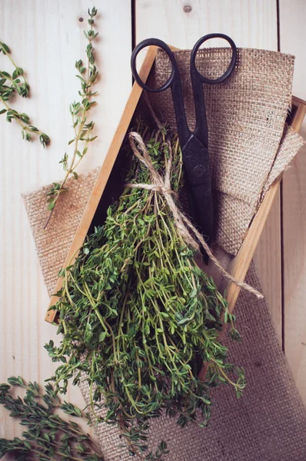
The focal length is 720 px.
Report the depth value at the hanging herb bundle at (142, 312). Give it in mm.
511 mm
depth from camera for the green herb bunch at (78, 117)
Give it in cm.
64.0 cm
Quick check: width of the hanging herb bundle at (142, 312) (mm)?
127 mm
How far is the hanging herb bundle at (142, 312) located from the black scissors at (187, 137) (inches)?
5.4 in
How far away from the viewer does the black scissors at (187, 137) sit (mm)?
550 mm
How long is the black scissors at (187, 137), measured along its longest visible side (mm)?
171 mm
